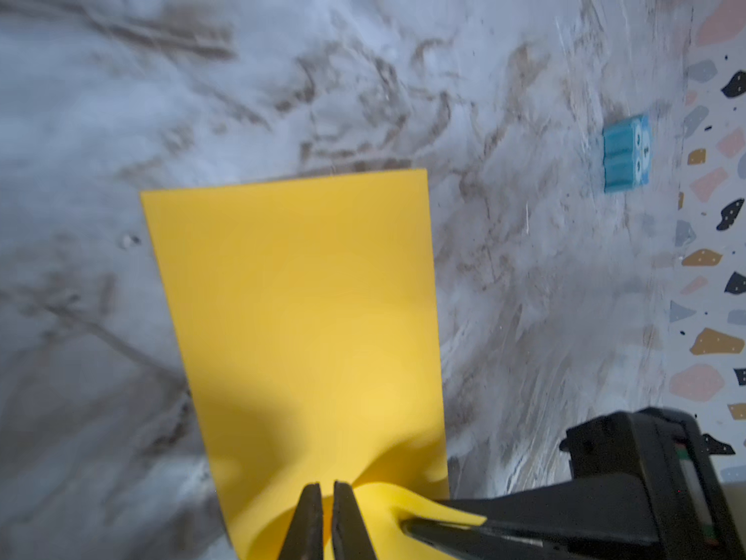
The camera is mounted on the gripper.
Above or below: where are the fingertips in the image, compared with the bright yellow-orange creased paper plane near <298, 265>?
below
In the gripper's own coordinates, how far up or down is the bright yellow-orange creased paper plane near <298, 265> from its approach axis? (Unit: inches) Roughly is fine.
up by 2 in
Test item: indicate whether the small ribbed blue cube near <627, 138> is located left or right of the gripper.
right
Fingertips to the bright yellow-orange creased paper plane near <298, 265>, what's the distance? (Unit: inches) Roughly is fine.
about 3 in
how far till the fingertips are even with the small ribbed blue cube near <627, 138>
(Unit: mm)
about 226 mm
